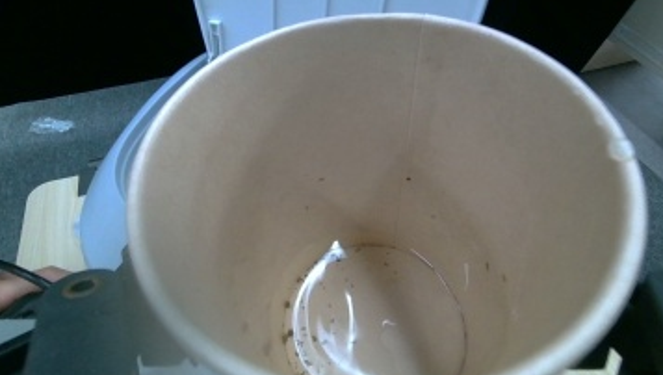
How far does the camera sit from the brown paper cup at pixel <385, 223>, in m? Approx. 0.171 meters
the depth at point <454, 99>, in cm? Approx. 11.2 centimeters
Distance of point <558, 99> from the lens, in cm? Approx. 8.4 centimeters
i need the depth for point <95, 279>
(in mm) Approx. 67 millimeters
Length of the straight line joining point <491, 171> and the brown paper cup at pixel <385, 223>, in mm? Approx. 64 millimeters
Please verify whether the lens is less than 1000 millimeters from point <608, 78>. No
